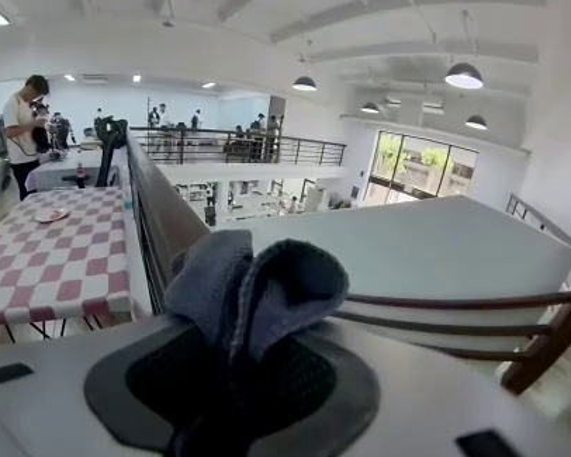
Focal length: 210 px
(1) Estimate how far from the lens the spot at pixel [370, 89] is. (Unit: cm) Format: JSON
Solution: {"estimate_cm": 575.3}
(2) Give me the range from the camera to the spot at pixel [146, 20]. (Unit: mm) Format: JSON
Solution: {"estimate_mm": 2550}
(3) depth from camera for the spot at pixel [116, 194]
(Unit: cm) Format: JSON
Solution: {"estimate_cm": 89.1}
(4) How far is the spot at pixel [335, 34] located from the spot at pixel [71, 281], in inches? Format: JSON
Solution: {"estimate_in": 217.0}
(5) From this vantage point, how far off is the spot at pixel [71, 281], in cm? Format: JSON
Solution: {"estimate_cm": 38.7}
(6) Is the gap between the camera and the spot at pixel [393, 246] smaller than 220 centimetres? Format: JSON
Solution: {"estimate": true}
